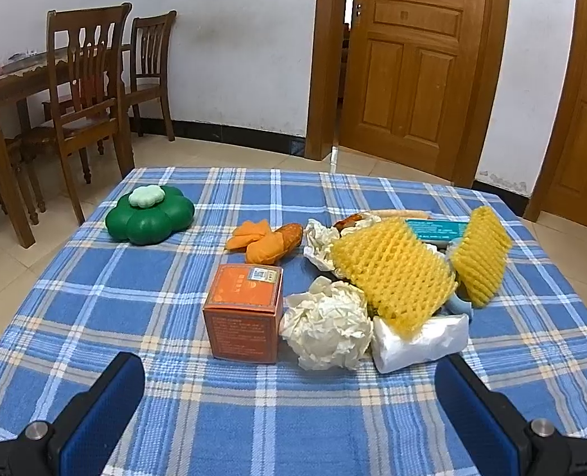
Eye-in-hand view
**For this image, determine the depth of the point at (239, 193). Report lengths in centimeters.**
42.2 cm

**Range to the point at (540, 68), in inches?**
48.5 in

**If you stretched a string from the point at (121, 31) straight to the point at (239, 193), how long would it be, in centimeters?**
128.5 cm

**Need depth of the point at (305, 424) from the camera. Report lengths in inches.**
7.2 in

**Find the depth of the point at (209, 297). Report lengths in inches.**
8.0 in

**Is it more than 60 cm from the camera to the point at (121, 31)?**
Yes

